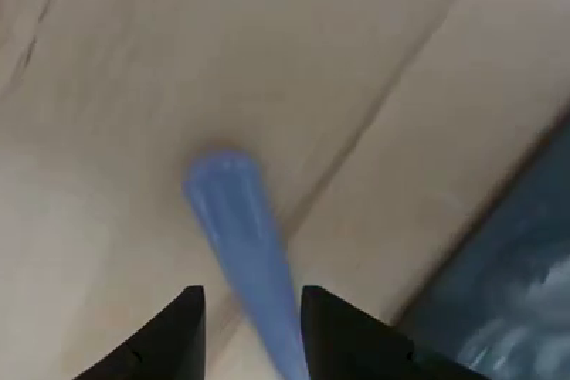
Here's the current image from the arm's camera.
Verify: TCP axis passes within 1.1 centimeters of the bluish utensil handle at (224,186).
no

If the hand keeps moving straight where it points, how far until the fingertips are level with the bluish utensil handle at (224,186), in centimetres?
1.3 centimeters

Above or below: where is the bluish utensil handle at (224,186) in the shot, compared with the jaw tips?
above

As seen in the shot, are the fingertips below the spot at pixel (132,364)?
no

